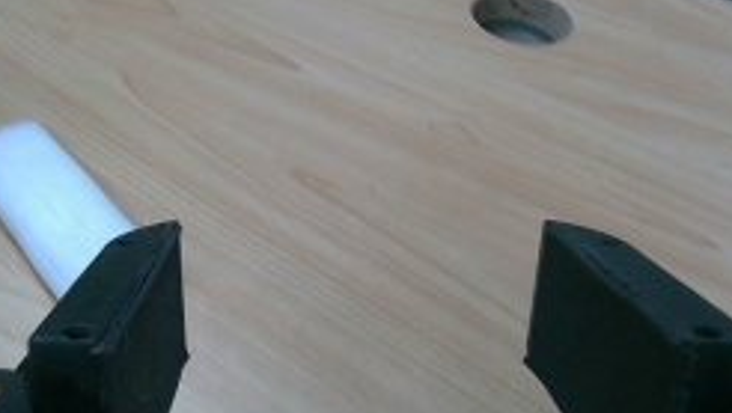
Operator: depth from camera for point (120, 298)
Measure in inches. Round it. Just the number.
Robot: 3
Operator: Point to a white block, then give the depth in inches.
Robot: (40, 206), 8 in
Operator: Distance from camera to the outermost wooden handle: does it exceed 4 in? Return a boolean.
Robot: not in frame
Operator: Which is more close to camera, point (349, 254) or point (87, 319)?
Robot: point (87, 319)
